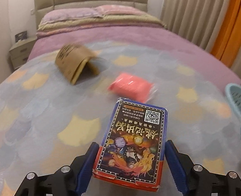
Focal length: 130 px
The pink packet at (129, 86) is at a depth of 0.19 m.
The pale blue perforated basket at (234, 91) and the point at (129, 103) sit about 0.46 m from each other.
The range from the camera to the point at (129, 103) is 0.14 m.
The printed card box at (133, 140) lies at roughly 0.11 m from the camera.
The distance between the lens and the point at (128, 120) is 0.12 m.
Along the camera's viewing axis, the pale blue perforated basket at (234, 91) is 0.34 m out.
